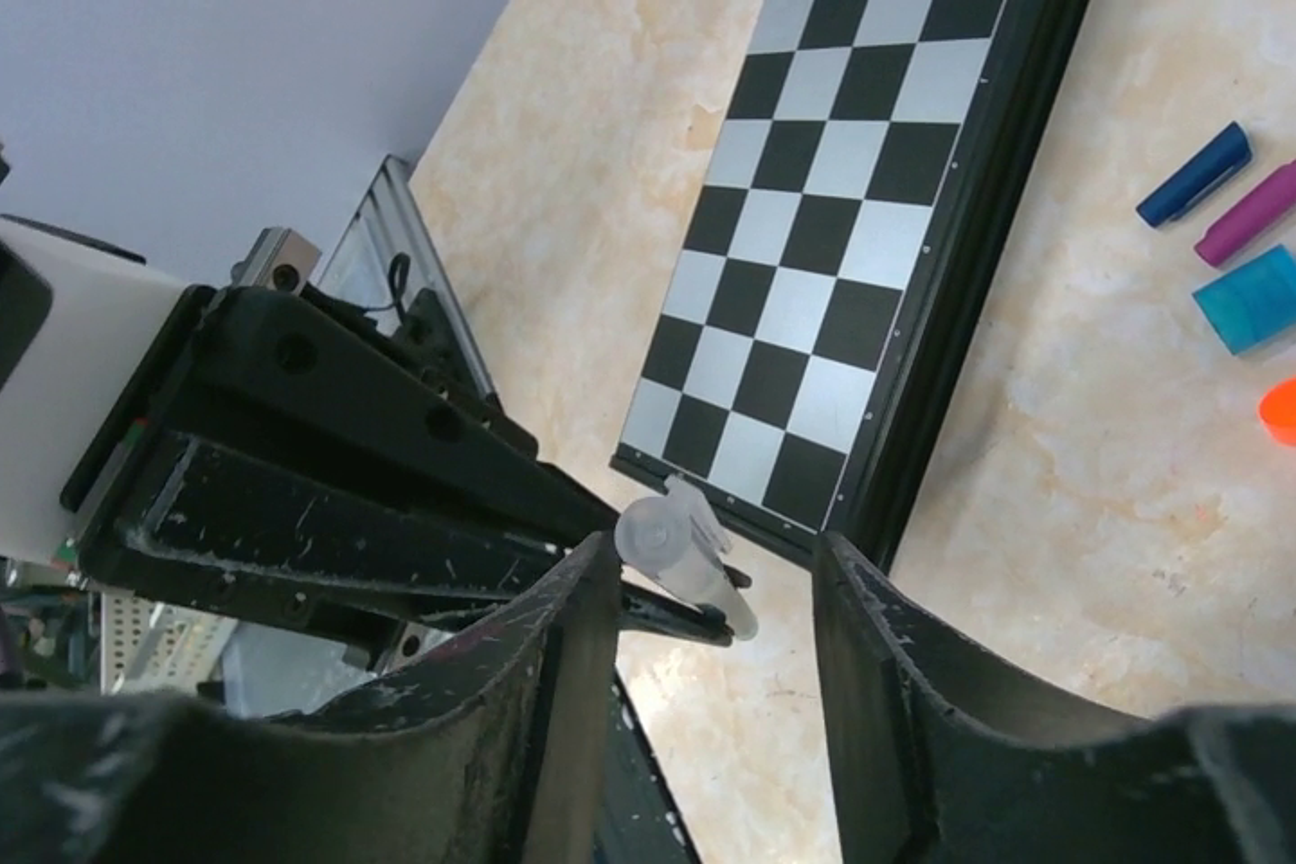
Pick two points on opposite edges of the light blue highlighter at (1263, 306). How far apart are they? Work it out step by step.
Real span ≈ 2.5 cm
Edge pixels: (1240, 265), (1277, 331)
Span in pixels = √((1277 - 1240)² + (331 - 265)²) = 76 px
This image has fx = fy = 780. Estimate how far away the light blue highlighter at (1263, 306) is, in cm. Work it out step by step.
Distance from the camera = focal length × real span / span in pixels = 780 × 2.5 / 76 = 25.7 cm
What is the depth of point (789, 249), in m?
0.363
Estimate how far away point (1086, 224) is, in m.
0.313
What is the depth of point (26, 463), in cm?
13.8
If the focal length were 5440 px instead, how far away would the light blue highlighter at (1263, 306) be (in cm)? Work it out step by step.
Distance from the camera = focal length × real span / span in pixels = 5440 × 2.5 / 76 = 178.9 cm
